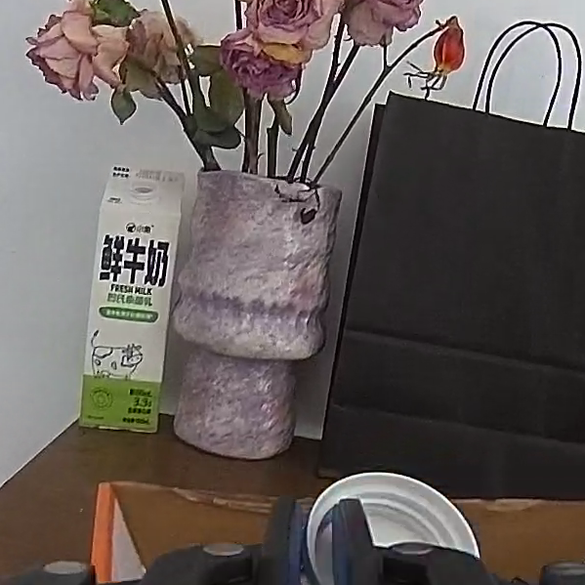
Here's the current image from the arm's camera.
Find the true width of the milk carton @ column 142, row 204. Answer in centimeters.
7.2 centimeters
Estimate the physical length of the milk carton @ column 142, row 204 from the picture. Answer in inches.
9.1 inches
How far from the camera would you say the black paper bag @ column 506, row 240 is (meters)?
0.588 meters
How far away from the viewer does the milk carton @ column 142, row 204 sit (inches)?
24.0 inches
